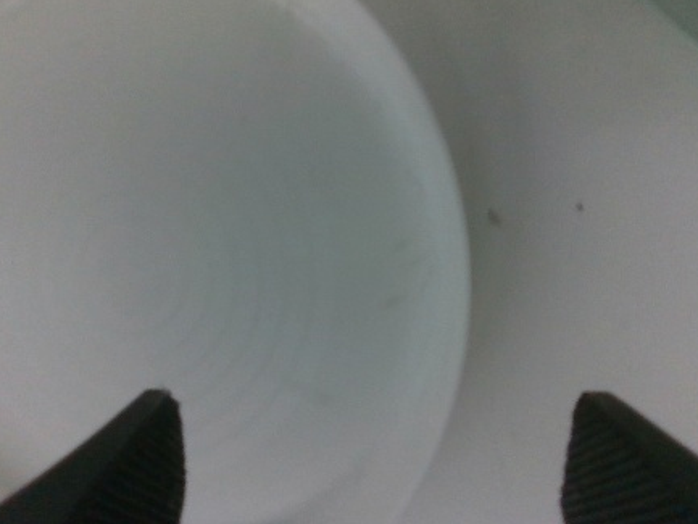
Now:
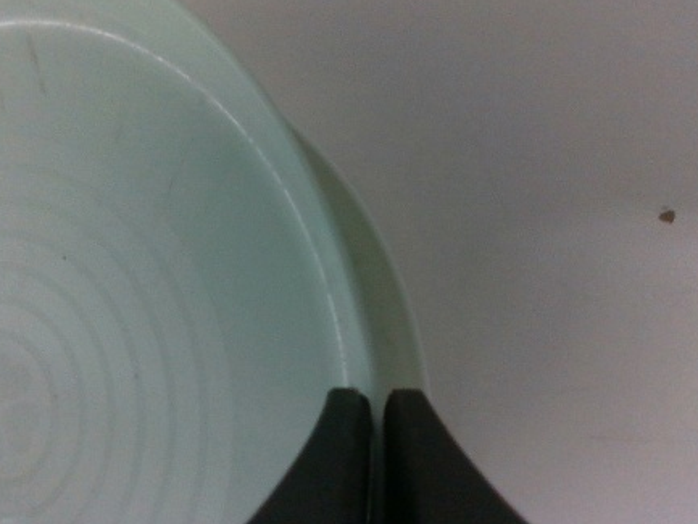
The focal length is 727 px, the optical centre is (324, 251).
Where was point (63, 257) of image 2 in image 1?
out of view
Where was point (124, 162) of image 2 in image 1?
out of view
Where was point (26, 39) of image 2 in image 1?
out of view
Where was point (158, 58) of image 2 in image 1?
out of view
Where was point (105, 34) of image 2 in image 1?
out of view
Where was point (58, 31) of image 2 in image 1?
out of view
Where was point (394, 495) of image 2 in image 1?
on the gripper
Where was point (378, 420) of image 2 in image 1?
on the gripper
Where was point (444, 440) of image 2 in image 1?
on the gripper
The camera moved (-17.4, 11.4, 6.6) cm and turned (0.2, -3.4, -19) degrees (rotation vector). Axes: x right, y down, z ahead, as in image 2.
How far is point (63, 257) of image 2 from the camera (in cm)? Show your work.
Same point in image 1: out of view, so can't triangulate
Depth: about 18.3 cm
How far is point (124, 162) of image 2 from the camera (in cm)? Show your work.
Same point in image 1: out of view, so can't triangulate
Depth: about 18.0 cm
